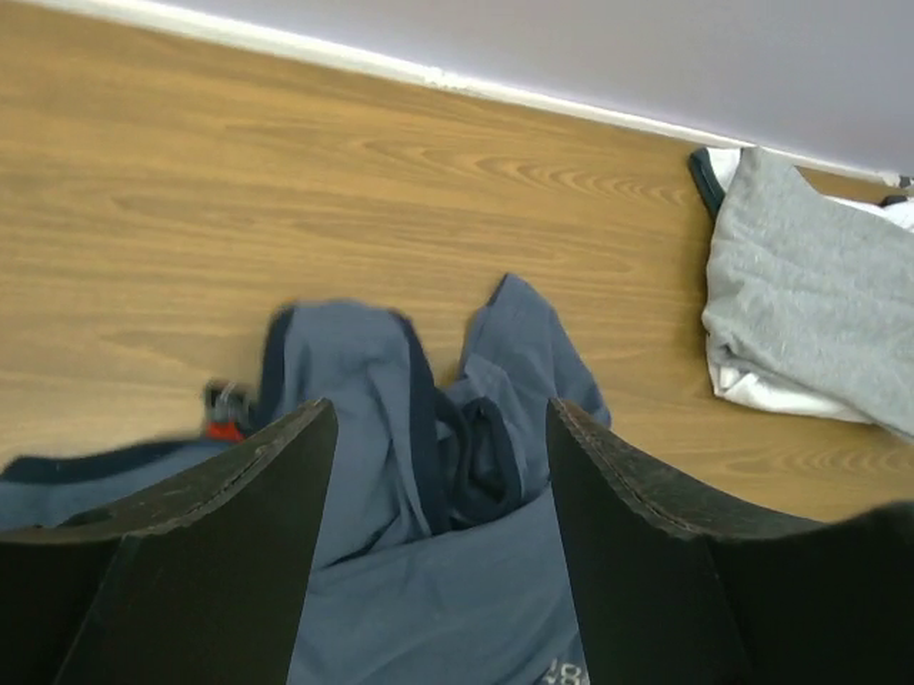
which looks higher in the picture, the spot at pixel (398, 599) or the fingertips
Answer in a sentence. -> The fingertips are higher in the picture.
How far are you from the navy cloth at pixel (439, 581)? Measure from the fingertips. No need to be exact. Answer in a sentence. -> The gap between the jaw tips and the navy cloth at pixel (439, 581) is about 19cm.
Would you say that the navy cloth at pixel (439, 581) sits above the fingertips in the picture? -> No.
